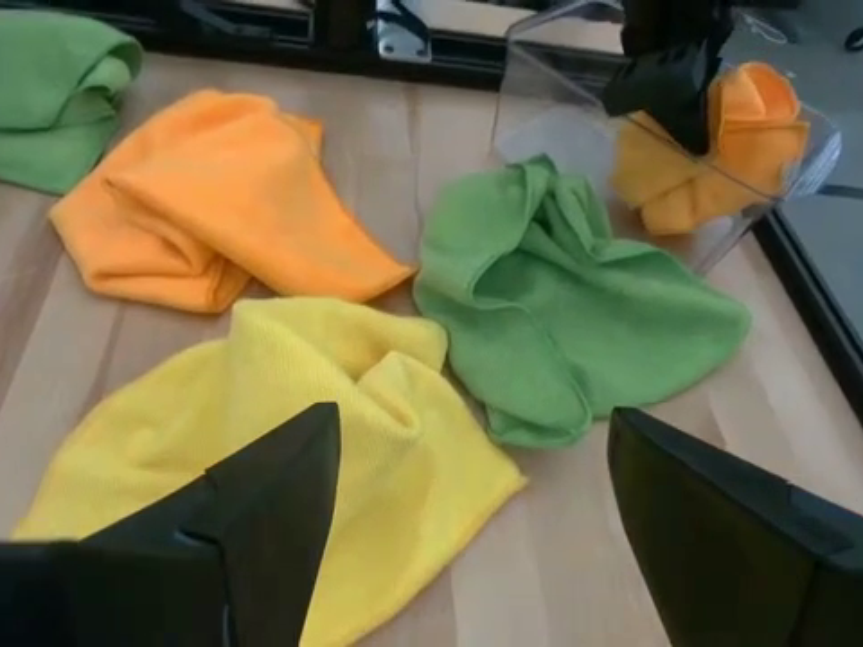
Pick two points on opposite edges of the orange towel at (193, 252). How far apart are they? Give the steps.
Real size ≈ 16.3 cm
Endpoints: (123, 298), (321, 170)
Apparent size = √((321 - 123)² + (298 - 170)²) = 236 px
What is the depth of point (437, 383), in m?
0.329
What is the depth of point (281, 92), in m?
0.509
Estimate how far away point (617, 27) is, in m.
0.510
